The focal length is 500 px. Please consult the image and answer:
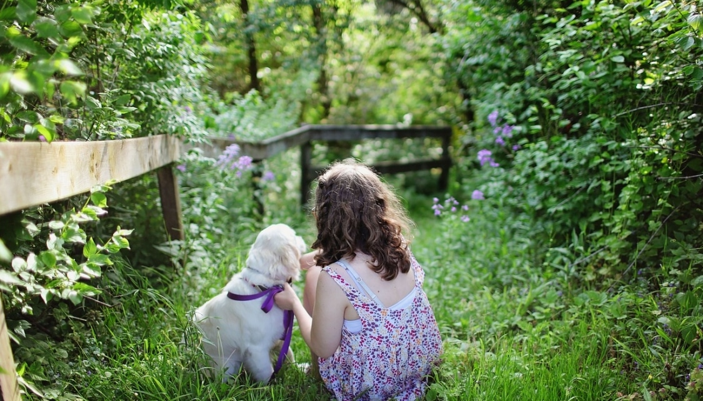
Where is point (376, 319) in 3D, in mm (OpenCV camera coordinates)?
(106, 503, 2129)

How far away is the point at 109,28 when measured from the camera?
90.5 inches

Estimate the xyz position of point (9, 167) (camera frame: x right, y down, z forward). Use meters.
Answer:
(-0.83, -0.08, 1.22)

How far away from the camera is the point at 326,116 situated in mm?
9336

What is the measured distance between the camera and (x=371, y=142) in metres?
8.20

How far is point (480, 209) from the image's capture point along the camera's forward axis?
14.3 feet

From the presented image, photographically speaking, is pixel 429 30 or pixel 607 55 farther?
pixel 429 30

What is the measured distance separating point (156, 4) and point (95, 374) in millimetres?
1586

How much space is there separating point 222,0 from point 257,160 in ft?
8.86

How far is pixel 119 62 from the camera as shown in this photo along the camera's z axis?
2.47 meters

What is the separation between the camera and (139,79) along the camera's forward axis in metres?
2.67

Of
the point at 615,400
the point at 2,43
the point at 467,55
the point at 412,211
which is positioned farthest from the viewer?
the point at 412,211

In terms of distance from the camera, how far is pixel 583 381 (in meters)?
2.20

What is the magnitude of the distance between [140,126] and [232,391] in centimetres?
144

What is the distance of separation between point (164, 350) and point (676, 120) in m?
2.84

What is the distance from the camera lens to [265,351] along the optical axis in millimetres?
2332

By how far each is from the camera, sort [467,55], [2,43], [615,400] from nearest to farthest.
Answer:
[2,43]
[615,400]
[467,55]

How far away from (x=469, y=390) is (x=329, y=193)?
1019 millimetres

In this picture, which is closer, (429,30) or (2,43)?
(2,43)

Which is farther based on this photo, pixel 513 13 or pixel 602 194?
pixel 513 13

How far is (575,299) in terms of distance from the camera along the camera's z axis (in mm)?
2727

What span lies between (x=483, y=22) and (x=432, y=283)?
239 cm

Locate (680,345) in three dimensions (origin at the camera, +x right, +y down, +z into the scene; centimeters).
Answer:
(146, 64, 223)
